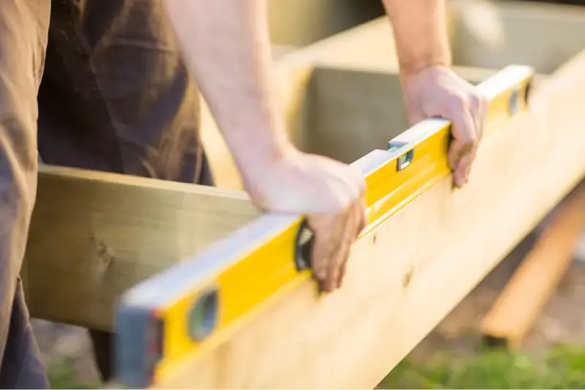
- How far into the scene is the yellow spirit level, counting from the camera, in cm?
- Approximately 129 centimetres.
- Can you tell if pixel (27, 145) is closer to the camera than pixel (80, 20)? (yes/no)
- Yes.
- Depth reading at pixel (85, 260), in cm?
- Approximately 160 centimetres.
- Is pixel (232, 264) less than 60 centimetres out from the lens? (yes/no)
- No.
